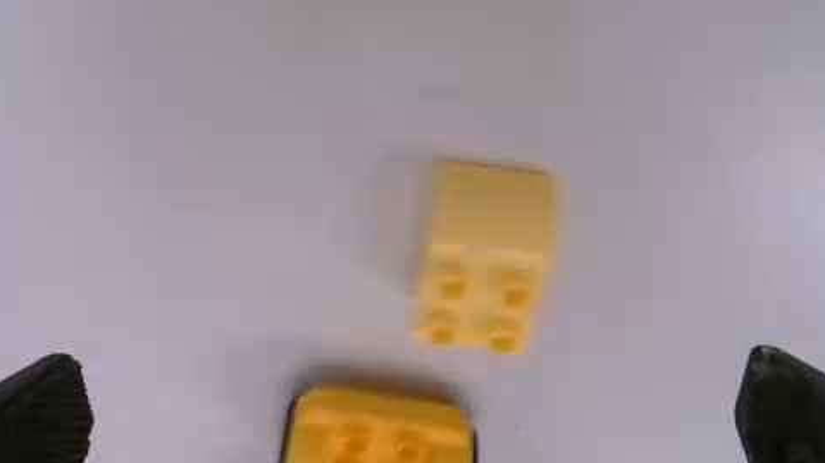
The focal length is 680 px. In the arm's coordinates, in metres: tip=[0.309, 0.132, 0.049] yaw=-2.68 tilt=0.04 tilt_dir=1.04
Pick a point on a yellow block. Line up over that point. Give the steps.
Yellow block: at (490, 253)
Spot straight below the gripper: (423, 122)
Offset right in the picture ≈ 0.017 m
Offset up in the picture ≈ -0.027 m
Picture right, in the arm's axes = (cos(yaw), sin(yaw)) = (cos(-2.68), sin(-2.68)) = (-0.895, -0.445)
Picture up, in the arm's axes = (-sin(yaw), cos(yaw)) = (0.445, -0.895)
Move = offset right × picture right + offset up × picture up = 0.017 × (-0.895, -0.445) + (-0.027) × (0.445, -0.895) = (-0.027, 0.017) m
Target = tip + move = (0.309, 0.132) + (-0.027, 0.017) = (0.282, 0.149) m
Distance to move = √((-0.027)² + 0.017²) = 0.032 m
Lined up before the move (within 0.02 m)? 0.032 ≥ 0.02, so no
